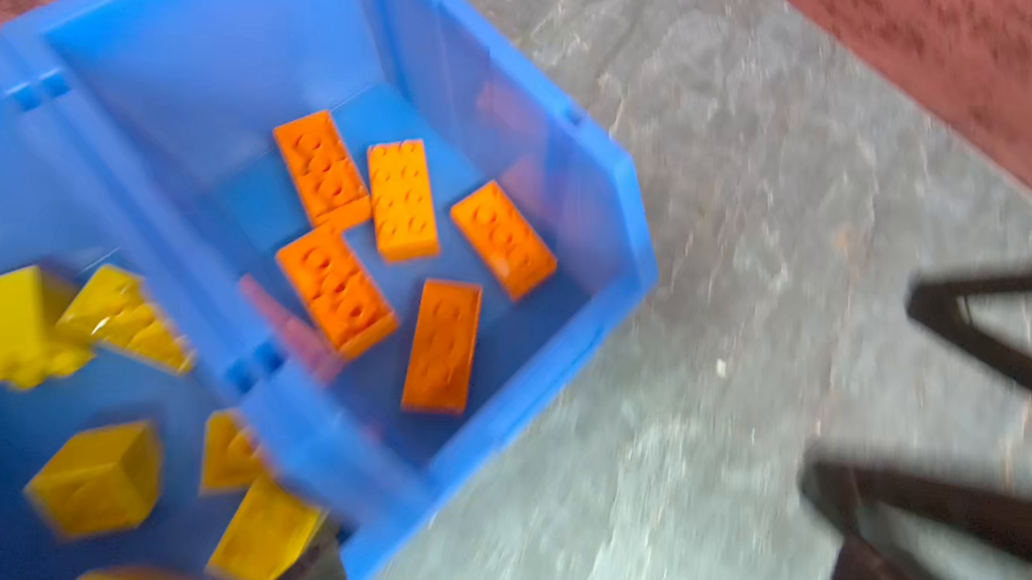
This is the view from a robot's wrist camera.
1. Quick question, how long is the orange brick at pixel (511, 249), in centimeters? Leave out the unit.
6.5
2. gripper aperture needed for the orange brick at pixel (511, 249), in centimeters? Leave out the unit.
3.3
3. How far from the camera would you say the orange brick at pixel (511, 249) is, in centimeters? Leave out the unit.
29.1
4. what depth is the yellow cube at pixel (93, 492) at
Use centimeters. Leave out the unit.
21.9
